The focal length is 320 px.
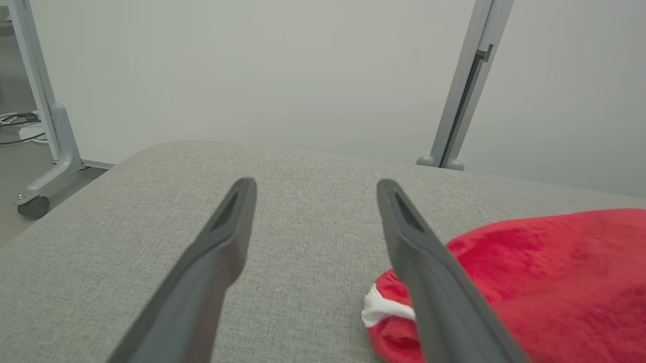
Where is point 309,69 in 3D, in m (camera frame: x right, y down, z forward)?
(-0.030, -0.254, 0.714)

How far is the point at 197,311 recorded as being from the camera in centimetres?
6.5

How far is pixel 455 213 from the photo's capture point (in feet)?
1.16

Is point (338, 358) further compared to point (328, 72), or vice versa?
point (328, 72)

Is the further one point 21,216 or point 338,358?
point 21,216

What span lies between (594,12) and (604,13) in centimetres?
2.2

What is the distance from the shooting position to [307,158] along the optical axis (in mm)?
459

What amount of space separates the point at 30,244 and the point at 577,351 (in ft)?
1.36

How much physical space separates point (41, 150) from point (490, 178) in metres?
1.44

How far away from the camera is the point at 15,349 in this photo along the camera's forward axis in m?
0.20

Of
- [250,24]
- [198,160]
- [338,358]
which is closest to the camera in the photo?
[338,358]

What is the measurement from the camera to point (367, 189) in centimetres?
38.9

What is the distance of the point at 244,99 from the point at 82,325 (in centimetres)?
63.5

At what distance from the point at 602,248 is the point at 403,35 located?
56.6 cm

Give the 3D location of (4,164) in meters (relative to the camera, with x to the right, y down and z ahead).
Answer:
(-1.080, -0.056, 1.053)

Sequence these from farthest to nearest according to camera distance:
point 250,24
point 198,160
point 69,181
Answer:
1. point 69,181
2. point 250,24
3. point 198,160

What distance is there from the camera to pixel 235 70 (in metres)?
0.74

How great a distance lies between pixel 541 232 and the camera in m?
0.22

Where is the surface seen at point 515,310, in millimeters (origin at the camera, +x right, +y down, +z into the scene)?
(108, 72, 180)

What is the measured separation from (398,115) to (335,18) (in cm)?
25.7

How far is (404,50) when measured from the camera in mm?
664

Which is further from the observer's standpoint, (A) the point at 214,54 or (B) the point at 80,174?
(B) the point at 80,174

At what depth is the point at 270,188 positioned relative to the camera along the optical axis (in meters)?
0.38
